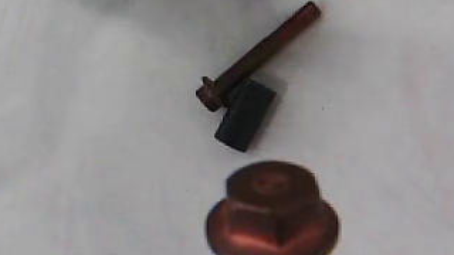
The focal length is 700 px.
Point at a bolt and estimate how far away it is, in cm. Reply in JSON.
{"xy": [214, 92], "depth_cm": 32.8}
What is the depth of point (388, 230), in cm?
30.4
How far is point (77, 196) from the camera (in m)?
0.367
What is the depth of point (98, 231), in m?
0.360
